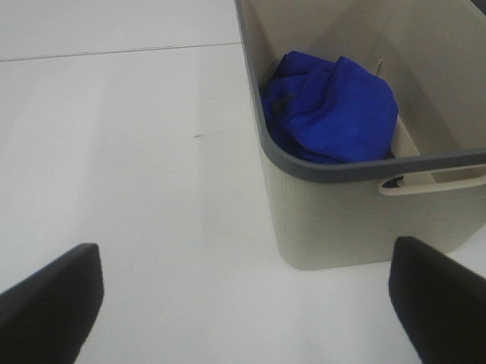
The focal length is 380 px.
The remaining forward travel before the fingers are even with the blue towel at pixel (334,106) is 375 millimetres.
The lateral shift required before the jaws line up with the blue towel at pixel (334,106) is 124 millimetres to the right.
